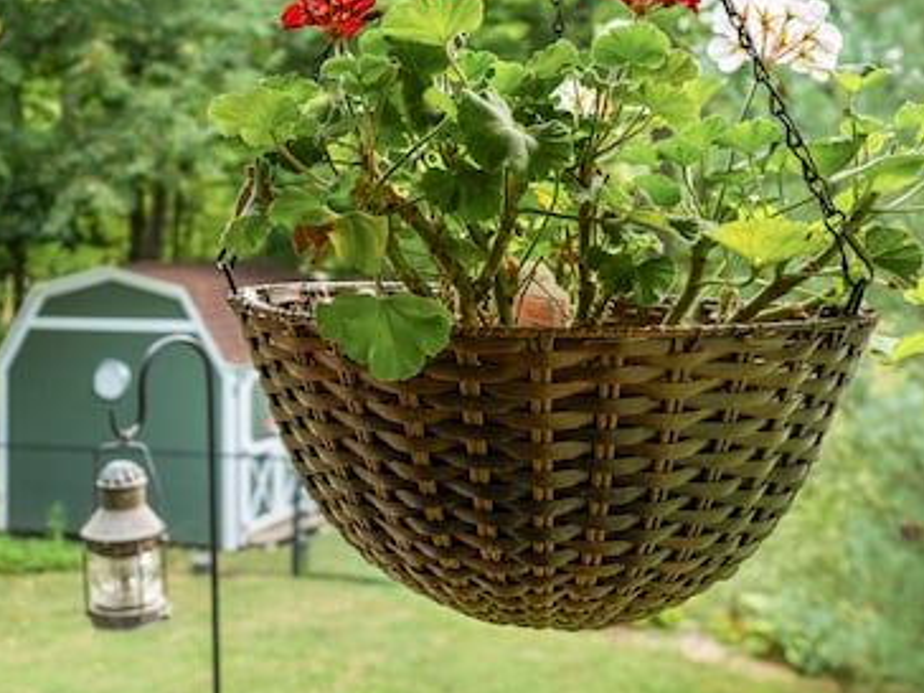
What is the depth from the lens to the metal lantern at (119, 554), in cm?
213.1
